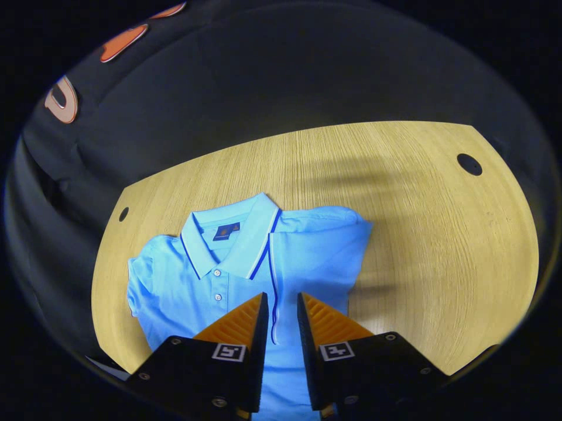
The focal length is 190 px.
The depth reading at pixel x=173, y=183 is 378 mm.
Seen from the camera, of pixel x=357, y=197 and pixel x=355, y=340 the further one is pixel x=357, y=197.
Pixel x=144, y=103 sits 216 mm from the camera.
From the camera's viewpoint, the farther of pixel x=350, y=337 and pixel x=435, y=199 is pixel x=435, y=199.
